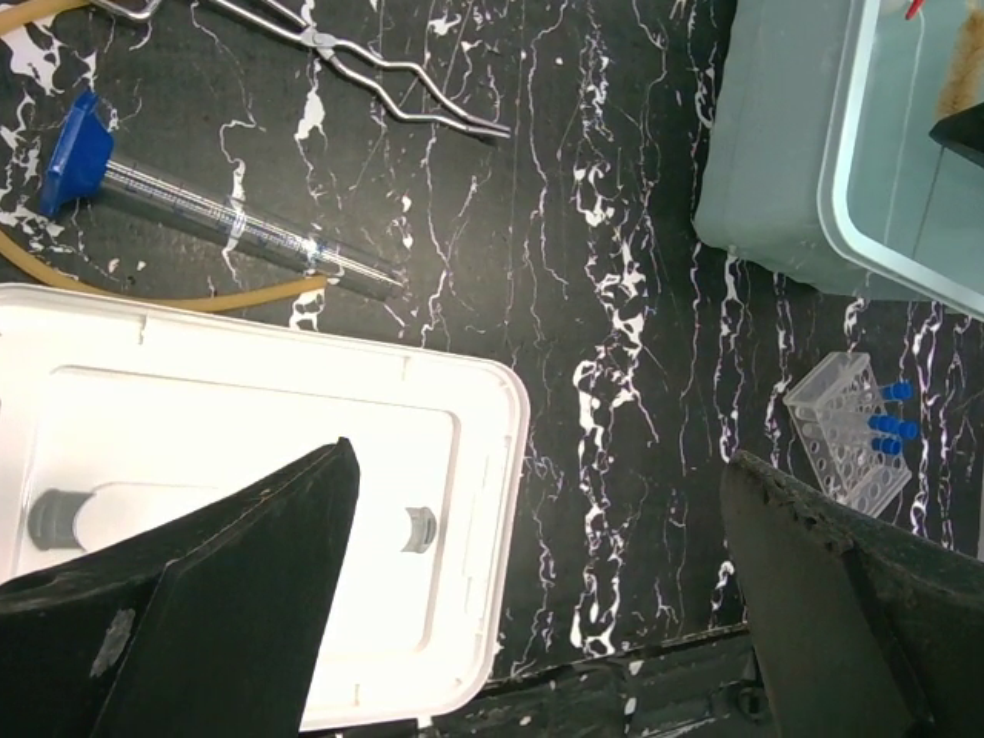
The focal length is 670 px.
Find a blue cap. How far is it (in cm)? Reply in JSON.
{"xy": [83, 149], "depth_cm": 27.7}
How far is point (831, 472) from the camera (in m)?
0.591
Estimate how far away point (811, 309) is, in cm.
57.2
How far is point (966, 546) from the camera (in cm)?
71.9
